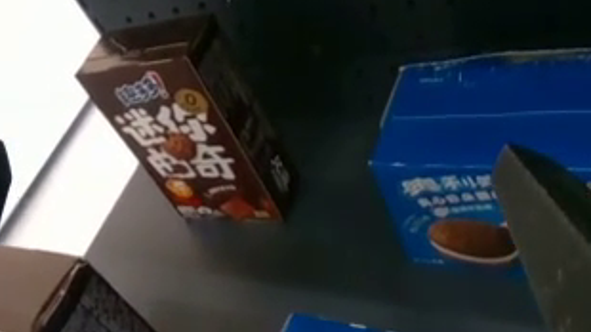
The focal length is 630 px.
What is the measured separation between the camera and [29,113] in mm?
1842

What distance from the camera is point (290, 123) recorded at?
49.9 centimetres

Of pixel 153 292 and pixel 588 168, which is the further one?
pixel 153 292

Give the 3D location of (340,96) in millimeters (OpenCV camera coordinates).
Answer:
(31, -51, 475)

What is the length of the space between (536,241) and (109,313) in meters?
0.207

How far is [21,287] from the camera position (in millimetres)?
254

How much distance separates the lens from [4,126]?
1.770 metres

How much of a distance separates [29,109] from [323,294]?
1.701 metres

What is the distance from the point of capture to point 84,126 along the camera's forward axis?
1.944 metres

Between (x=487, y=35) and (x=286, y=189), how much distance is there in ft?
0.523

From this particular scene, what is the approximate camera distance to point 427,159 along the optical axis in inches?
12.16

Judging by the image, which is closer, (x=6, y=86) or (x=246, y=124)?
(x=246, y=124)

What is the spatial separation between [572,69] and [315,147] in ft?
0.654

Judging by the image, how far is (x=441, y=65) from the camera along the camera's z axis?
34.5cm

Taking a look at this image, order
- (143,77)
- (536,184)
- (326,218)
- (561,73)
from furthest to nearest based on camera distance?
(326,218), (143,77), (561,73), (536,184)

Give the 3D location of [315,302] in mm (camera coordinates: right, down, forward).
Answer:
(11, 84, 384)

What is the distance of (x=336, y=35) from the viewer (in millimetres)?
440

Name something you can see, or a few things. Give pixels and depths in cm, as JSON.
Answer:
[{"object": "brown carton", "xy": [193, 124], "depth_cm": 38.3}]
